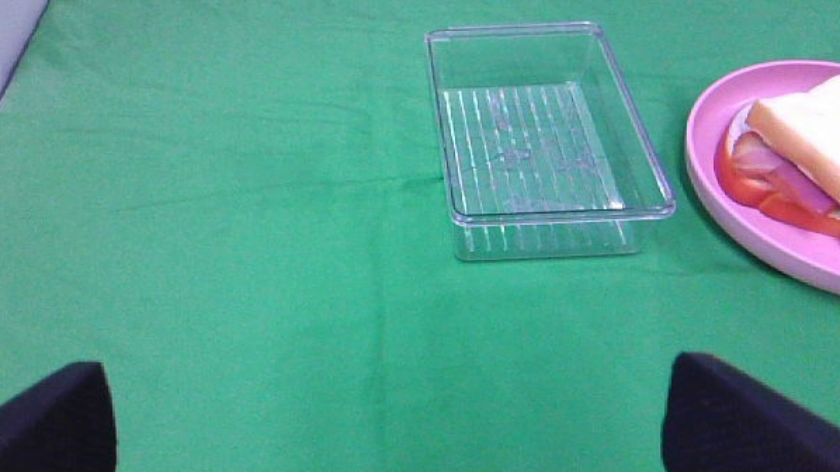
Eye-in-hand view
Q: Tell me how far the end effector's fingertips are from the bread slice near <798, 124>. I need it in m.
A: approx. 0.412 m
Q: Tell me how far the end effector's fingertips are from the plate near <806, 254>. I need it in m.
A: approx. 0.413 m
